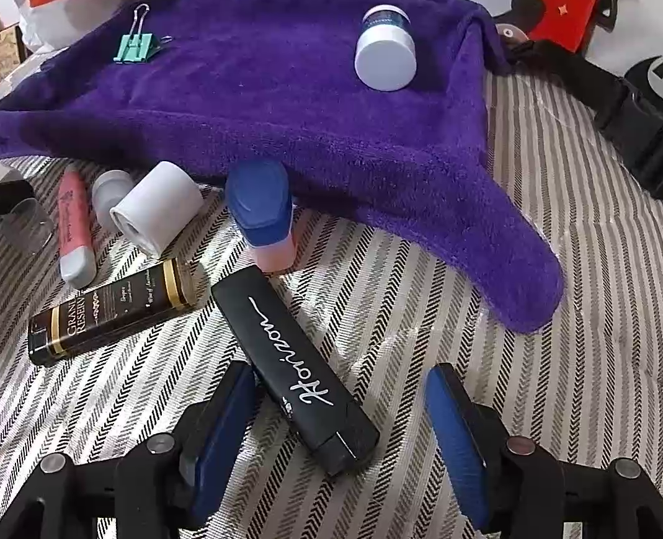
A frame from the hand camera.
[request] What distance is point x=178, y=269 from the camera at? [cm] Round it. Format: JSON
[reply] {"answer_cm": 14}
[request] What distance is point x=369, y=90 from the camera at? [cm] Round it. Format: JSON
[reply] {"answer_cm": 21}
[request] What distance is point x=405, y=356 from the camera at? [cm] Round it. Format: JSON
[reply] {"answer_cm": 13}
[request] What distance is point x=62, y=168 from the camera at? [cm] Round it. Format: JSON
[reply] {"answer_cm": 19}
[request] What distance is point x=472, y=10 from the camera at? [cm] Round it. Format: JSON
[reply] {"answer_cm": 22}
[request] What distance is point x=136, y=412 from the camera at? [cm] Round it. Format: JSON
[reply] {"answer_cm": 12}
